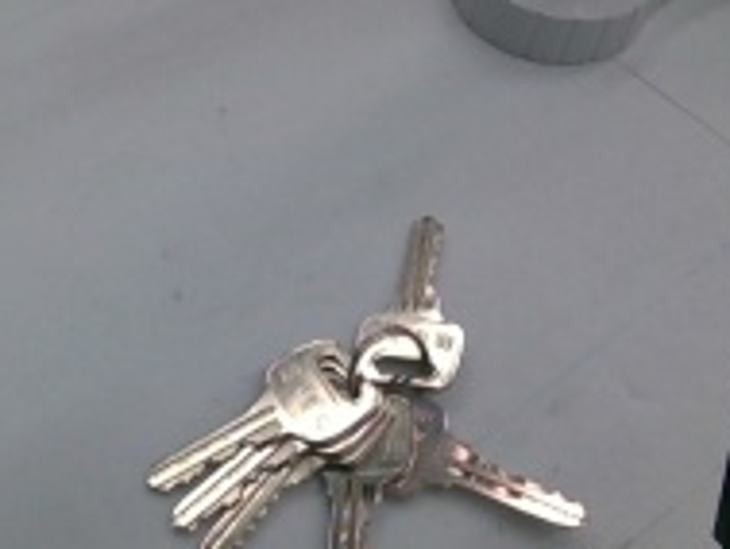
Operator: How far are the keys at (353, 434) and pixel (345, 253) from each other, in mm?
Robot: 52mm.
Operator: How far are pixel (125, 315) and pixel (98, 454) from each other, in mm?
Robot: 36mm.
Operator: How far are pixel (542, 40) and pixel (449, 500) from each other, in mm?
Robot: 143mm.
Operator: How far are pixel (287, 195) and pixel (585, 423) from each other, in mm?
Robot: 92mm.
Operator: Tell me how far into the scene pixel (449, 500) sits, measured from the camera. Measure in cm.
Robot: 18.1cm.
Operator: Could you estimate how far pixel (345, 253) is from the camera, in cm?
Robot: 21.4cm.
